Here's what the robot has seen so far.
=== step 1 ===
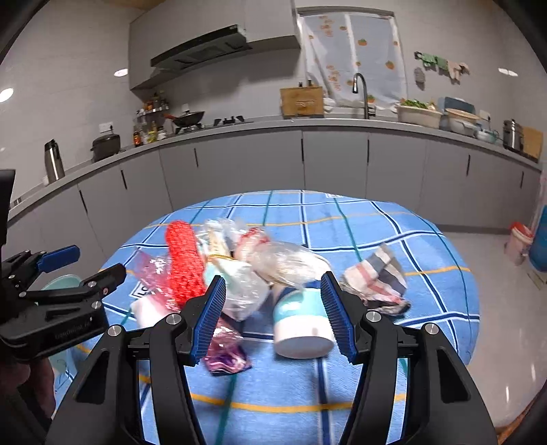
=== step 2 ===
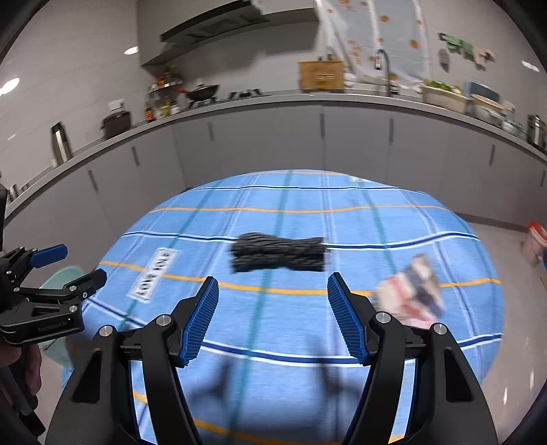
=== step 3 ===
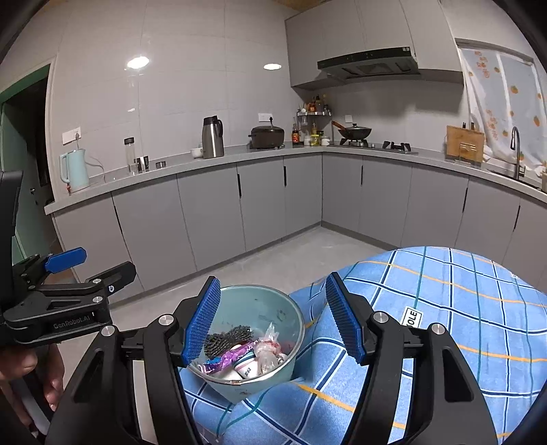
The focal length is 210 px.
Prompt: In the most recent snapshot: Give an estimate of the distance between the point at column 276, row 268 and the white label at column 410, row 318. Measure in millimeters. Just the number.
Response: 1236

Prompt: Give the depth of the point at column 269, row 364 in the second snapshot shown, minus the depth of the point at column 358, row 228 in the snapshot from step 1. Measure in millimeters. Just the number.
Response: -192

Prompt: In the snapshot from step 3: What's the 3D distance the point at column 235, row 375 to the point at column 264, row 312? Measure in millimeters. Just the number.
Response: 159

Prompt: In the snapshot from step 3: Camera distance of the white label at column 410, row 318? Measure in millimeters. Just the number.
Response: 268

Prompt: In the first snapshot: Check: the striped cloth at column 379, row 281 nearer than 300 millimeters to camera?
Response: Yes

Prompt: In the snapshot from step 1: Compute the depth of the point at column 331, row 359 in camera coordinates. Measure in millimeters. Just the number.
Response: 162

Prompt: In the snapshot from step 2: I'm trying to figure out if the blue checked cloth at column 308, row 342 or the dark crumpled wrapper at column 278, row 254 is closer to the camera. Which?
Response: blue checked cloth

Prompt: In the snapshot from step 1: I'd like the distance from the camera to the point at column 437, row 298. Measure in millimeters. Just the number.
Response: 184

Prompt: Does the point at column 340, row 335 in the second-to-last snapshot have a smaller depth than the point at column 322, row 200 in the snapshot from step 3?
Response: Yes

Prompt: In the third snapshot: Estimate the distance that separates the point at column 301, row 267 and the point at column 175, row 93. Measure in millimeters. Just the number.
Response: 1702

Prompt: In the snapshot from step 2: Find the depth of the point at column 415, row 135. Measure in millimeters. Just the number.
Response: 983

